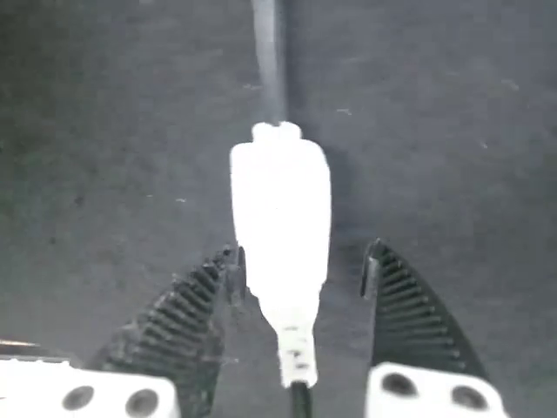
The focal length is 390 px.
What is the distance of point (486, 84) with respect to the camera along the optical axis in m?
0.12

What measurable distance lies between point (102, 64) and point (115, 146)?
1.10 inches

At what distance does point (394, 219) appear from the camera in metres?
0.15

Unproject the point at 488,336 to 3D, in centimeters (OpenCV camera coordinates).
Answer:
(9.3, 5.8, 17.3)

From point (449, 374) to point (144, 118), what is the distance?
11.5 cm

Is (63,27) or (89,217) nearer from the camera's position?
(63,27)

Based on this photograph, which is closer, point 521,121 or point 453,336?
point 453,336

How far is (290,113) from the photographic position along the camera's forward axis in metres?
0.13

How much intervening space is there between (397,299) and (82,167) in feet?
0.39

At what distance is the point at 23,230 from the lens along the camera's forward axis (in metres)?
0.16

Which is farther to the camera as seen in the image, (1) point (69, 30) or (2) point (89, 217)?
(2) point (89, 217)

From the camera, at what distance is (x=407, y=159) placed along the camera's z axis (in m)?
0.13

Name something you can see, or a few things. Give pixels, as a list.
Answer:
- dark cord [301,399]

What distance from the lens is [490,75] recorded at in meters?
0.12

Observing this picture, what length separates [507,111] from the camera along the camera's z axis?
12.3cm

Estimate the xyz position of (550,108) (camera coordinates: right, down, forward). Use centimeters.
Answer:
(8.5, -2.9, 12.2)

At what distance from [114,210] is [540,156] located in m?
0.15

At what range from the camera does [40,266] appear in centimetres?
17.3
